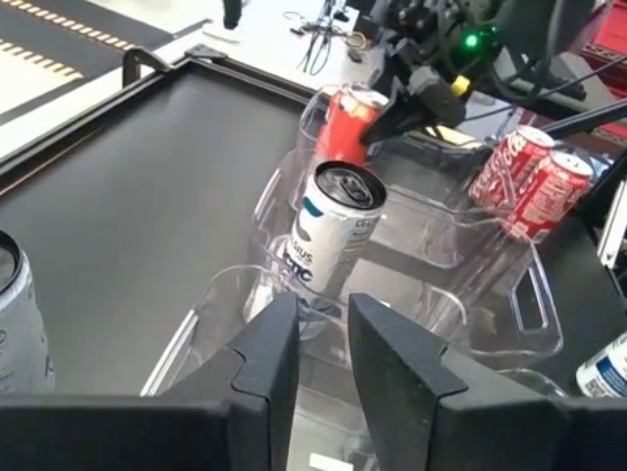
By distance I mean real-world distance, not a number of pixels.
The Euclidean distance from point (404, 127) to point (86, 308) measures 34.5 cm.
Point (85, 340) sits 32.6 cm from the camera.
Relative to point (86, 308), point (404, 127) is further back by 9.1 cm.
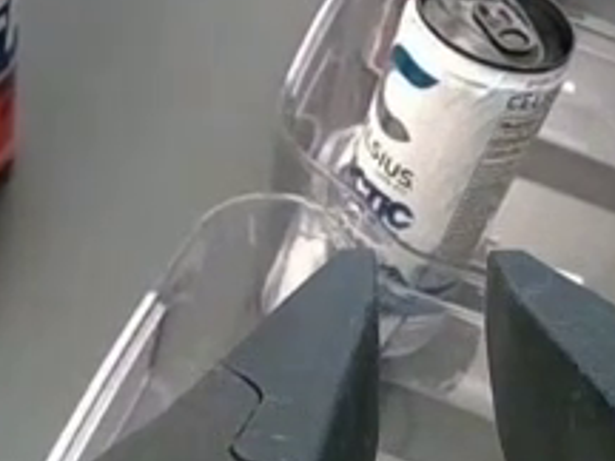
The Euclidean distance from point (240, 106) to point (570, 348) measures 41.4 cm.
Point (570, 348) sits 7.8 cm from the camera.
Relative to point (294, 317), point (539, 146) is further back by 42.4 cm.
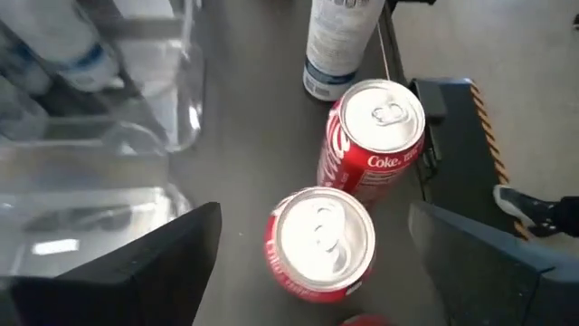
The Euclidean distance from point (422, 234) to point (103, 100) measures 35.2 cm.
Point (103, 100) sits 32.3 cm from the camera.
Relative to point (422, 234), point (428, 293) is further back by 17.3 cm.
